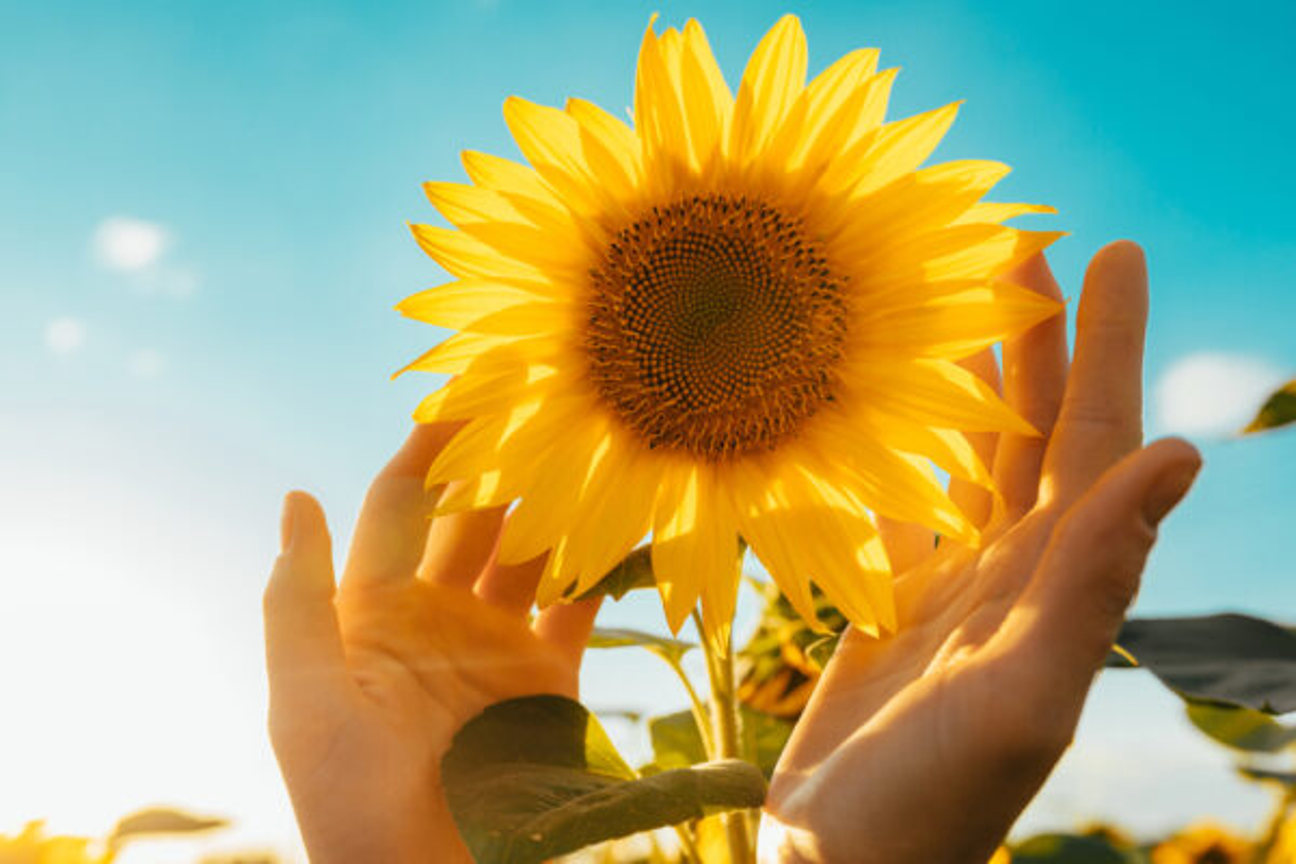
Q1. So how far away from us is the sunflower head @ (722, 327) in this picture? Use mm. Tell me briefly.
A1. The sunflower head @ (722, 327) has a depth from the camera of 377 millimeters.

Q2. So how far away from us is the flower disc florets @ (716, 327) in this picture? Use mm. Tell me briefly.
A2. The flower disc florets @ (716, 327) has a depth from the camera of 376 millimeters.

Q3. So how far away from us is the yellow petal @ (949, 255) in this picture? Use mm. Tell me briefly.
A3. The yellow petal @ (949, 255) has a depth from the camera of 349 millimeters.

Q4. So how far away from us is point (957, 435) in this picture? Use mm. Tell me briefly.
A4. Point (957, 435) has a depth from the camera of 352 millimeters.

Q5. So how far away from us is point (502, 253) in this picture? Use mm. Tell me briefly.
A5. Point (502, 253) has a depth from the camera of 341 millimeters.

